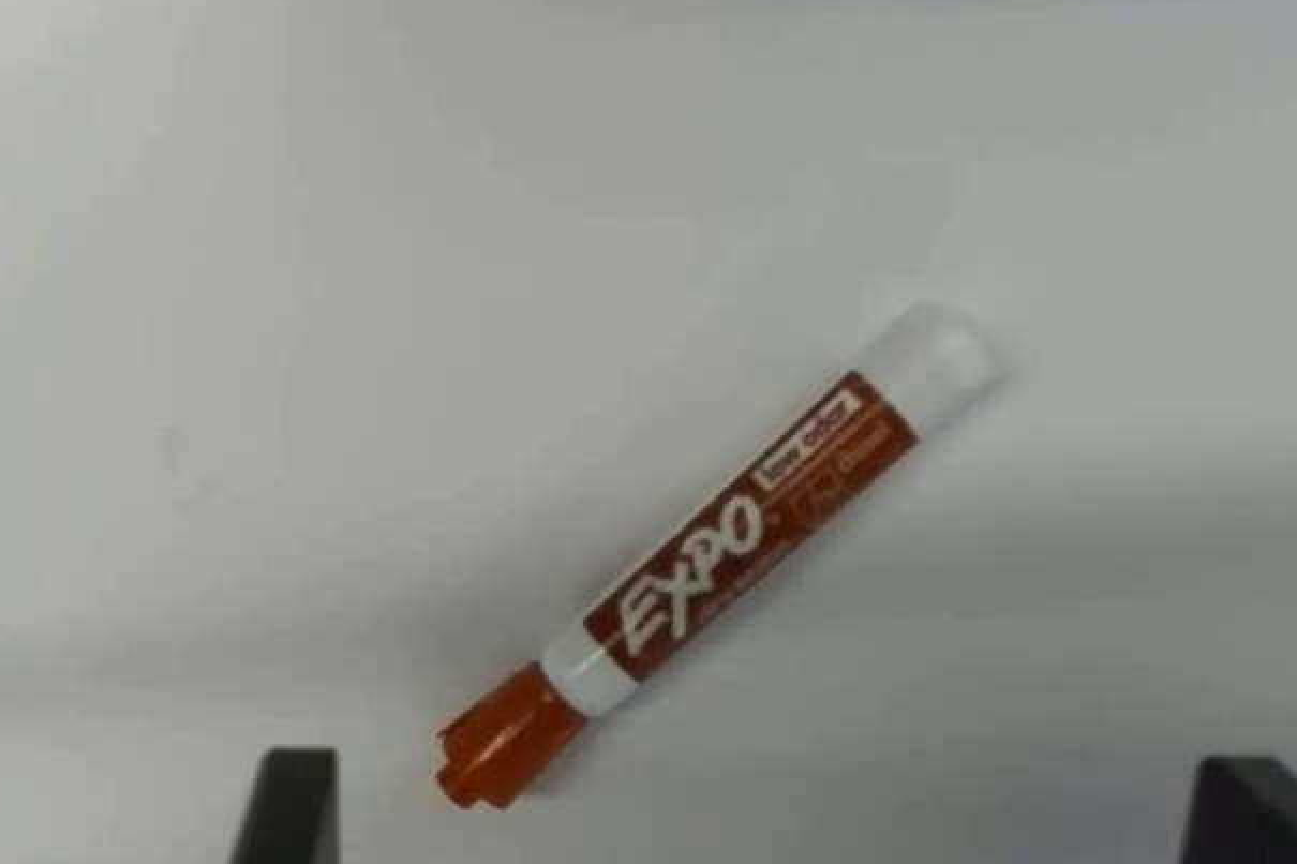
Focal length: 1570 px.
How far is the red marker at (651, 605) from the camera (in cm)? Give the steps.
Real span ≈ 12.4 cm
Edges: (442, 786), (970, 331)
Apparent span = √((970 − 442)² + (786 − 331)²) = 697 px
Distance = focal length × real span ÷ apparent span = 1570 × 12.4 ÷ 697 = 27.9 cm
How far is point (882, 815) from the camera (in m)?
0.308
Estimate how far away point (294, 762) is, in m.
0.151
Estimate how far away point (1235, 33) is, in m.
0.269
